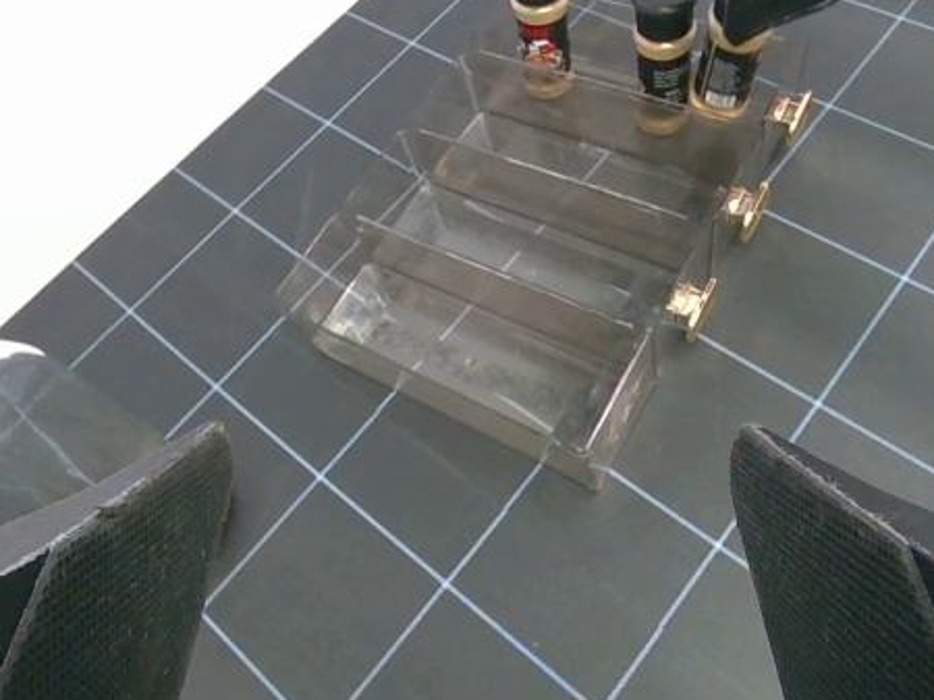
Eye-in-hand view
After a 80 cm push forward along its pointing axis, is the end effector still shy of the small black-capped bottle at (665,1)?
no
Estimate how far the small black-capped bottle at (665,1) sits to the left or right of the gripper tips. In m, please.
About 0.111 m right.
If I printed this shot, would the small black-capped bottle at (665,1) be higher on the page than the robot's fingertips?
Yes.
